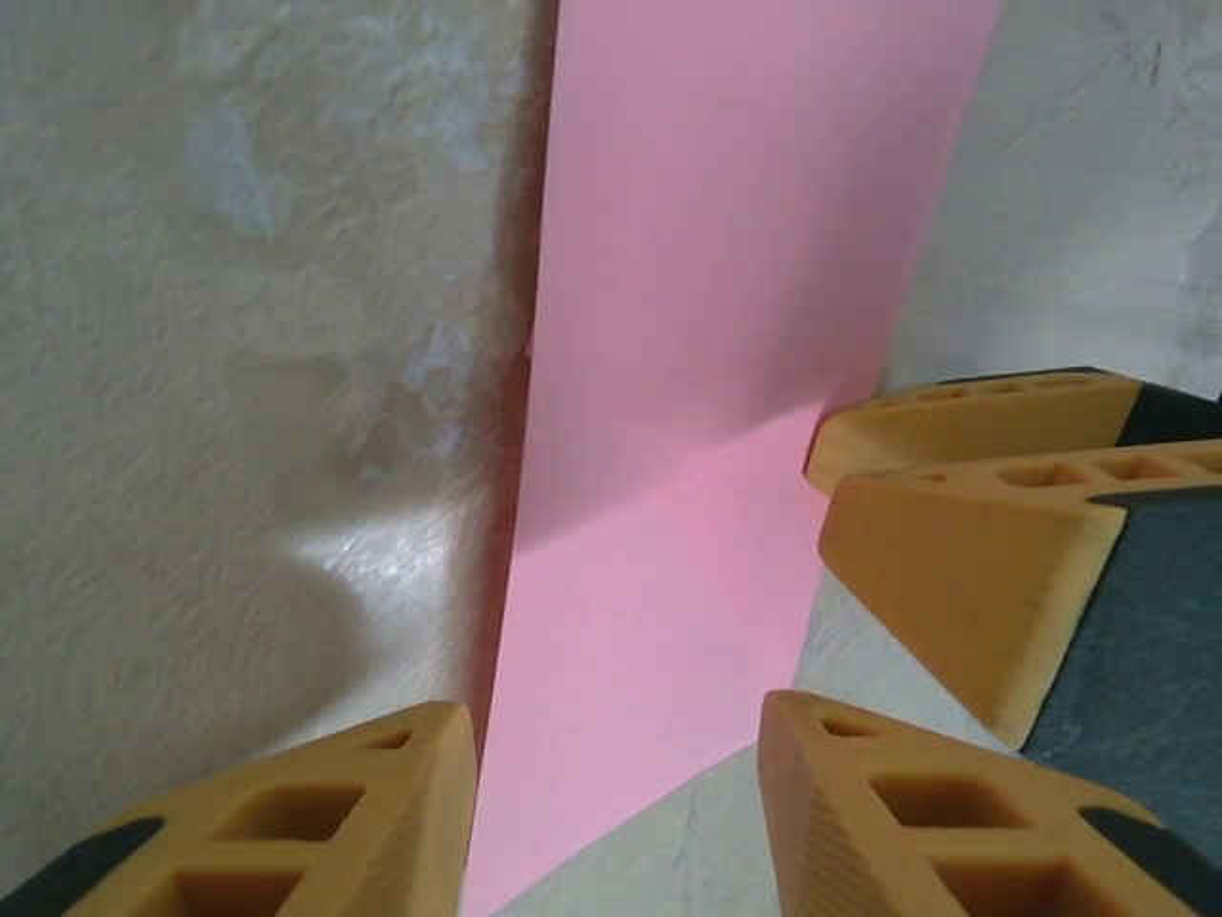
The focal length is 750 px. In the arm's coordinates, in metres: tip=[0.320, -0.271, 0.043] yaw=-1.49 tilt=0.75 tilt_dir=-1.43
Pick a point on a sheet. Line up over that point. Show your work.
Sheet: pixel (726, 287)
Where the gripper would land: (490, 629)
Offset right in the picture ≈ 0.048 m
Offset up in the picture ≈ 0.045 m
Picture right, in the arm's axes = (cos(yaw), sin(yaw)) = (cos(-1.49), sin(-1.49)) = (0.081, -0.997)
Picture up, in the arm's axes = (-sin(yaw), cos(yaw)) = (0.997, 0.081)
Move = offset right · picture right + offset up · picture up = 0.048 · (0.081, -0.997) + 0.045 · (0.997, 0.081) = (0.049, -0.044) m
Target = tip + move = (0.320, -0.271) + (0.049, -0.044) = (0.369, -0.315) m
Distance to move = √(0.049² + (-0.044)²) = 0.066 m
Lined up to begin with (within 0.02 m)? 0.066 ≥ 0.02, so no
